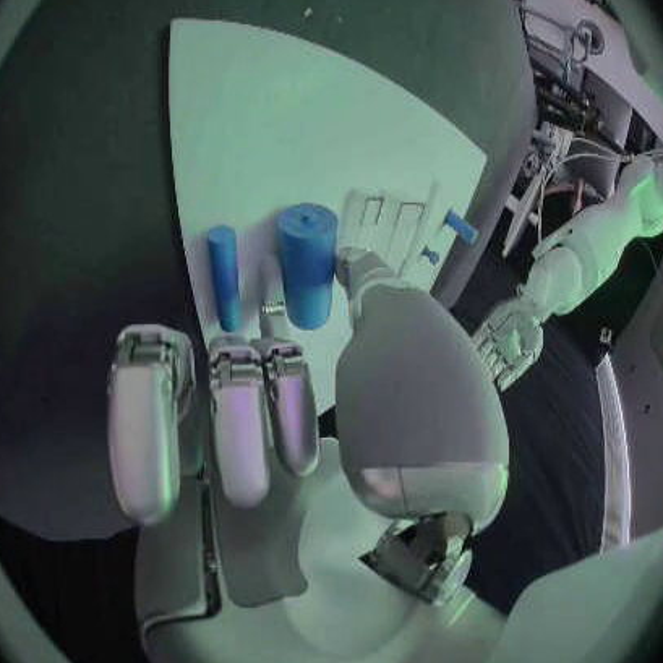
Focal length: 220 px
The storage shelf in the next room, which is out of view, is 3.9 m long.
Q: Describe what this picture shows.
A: A wrist camera view looks past a robot hand's fingers at a pale board holding blue cylindrical pieces, with another robot hand and arm off to the right.
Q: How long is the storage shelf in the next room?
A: 3.9 m
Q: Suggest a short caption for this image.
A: Robot hand reaching over blue cylinders
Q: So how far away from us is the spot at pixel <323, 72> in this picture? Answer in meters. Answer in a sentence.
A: It's 0.081 m away.
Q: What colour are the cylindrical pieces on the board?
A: Blue
